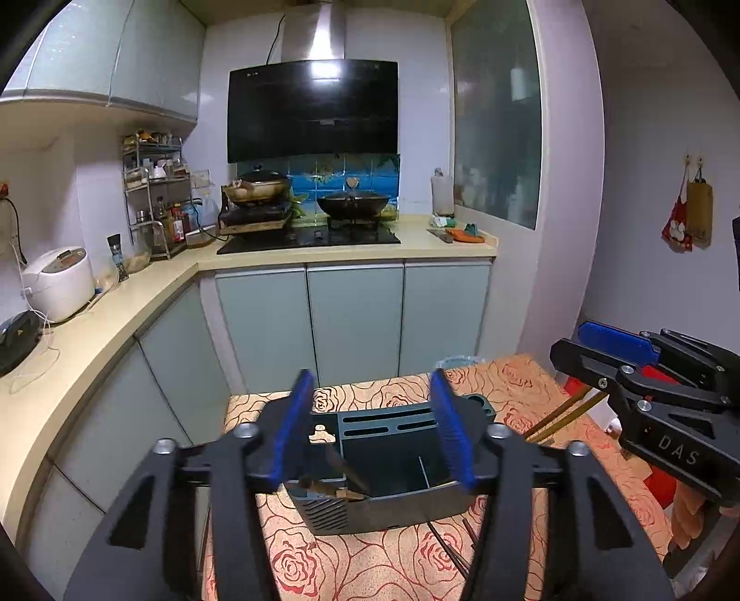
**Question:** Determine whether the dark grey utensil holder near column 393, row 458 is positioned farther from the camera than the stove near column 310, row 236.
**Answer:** No.

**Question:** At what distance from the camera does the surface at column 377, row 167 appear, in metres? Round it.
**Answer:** 1.40 m.

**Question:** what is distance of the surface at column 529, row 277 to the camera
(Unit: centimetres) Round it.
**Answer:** 88 cm.

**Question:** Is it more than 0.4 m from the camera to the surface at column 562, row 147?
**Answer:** Yes.

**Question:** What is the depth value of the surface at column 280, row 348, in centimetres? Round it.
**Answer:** 116 cm.

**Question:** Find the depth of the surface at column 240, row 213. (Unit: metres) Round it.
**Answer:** 1.05 m.

